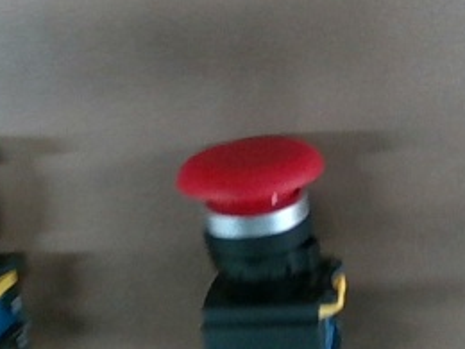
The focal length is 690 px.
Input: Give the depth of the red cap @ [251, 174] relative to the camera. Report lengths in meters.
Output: 0.180
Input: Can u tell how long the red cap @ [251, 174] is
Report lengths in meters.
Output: 0.039
